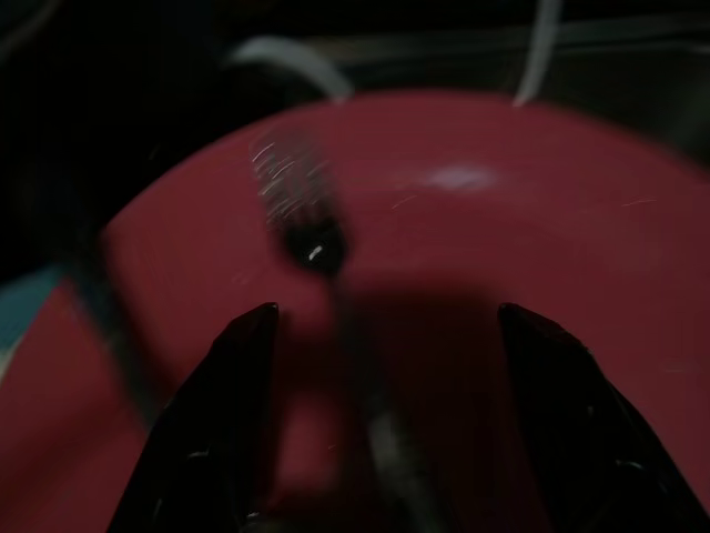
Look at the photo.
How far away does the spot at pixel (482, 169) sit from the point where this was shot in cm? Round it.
14

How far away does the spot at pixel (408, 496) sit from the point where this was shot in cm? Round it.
9

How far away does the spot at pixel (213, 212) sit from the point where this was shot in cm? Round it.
13

